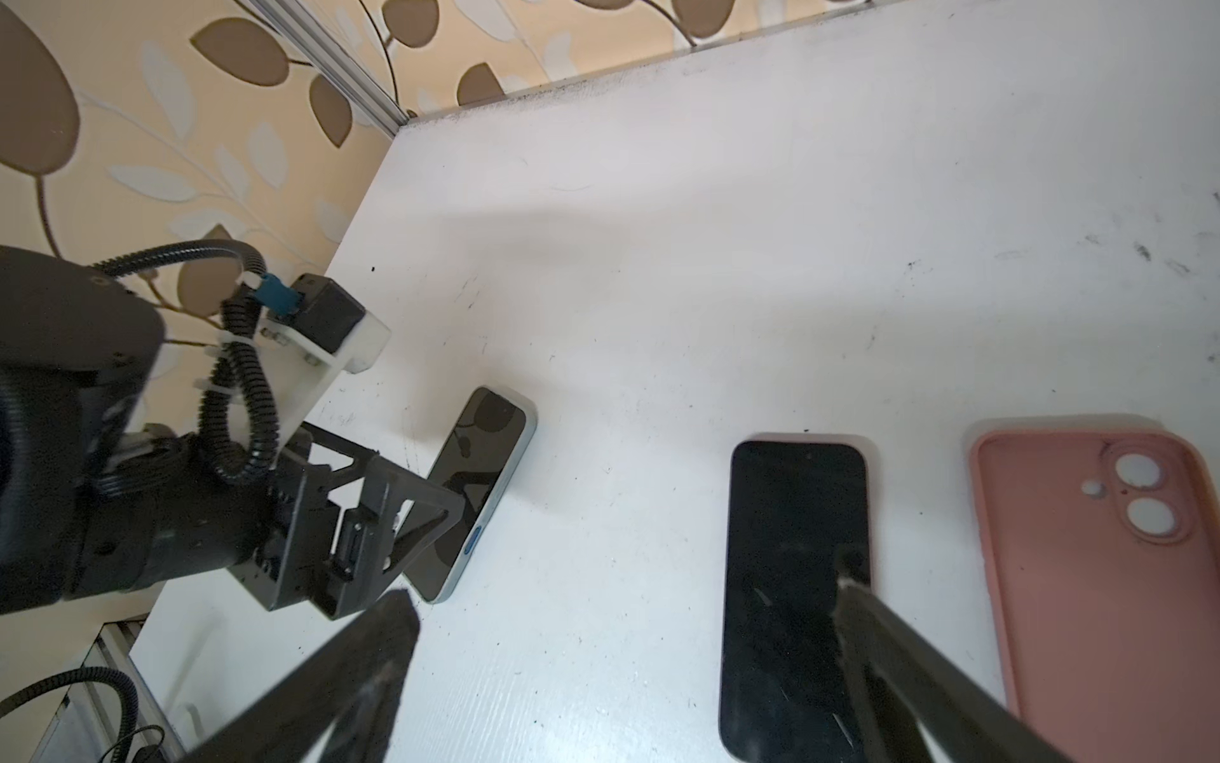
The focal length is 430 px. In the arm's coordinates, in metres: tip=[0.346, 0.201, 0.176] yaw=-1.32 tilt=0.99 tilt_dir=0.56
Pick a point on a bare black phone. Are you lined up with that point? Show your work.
Bare black phone: at (793, 562)
Going straight down, the gripper lands at: (750, 608)
Offset right in the image ≈ 0.025 m
Offset up in the image ≈ 0.020 m
Image right, in the arm's axes = (cos(yaw), sin(yaw)) = (cos(-1.32), sin(-1.32)) = (0.248, -0.969)
Image up, in the arm's axes = (-sin(yaw), cos(yaw)) = (0.969, 0.248)
Move = offset right × image right + offset up × image up = 0.025 × (0.248, -0.969) + 0.020 × (0.969, 0.248) = (0.026, -0.019) m
New position = tip + move = (0.346, 0.201) + (0.026, -0.019) = (0.372, 0.182) m
Distance to move = √(0.026² + (-0.019)²) = 0.032 m
Lined up (within 0.02 m)? 0.032 ≥ 0.02, so no
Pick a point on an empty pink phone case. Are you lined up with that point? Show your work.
Empty pink phone case: at (1090, 596)
Going straight down, the gripper lands at: (750, 608)
Offset right in the image ≈ 0.138 m
Offset up in the image ≈ 0.006 m
Image right, in the arm's axes = (cos(yaw), sin(yaw)) = (cos(-1.32), sin(-1.32)) = (0.248, -0.969)
Image up, in the arm's axes = (-sin(yaw), cos(yaw)) = (0.969, 0.248)
Move = offset right × image right + offset up × image up = 0.138 × (0.248, -0.969) + 0.006 × (0.969, 0.248) = (0.040, -0.132) m
New position = tip + move = (0.346, 0.201) + (0.040, -0.132) = (0.386, 0.069) m
Distance to move = √(0.040² + (-0.132)²) = 0.138 m
Lined up (within 0.02 m)? 0.138 ≥ 0.02, so no
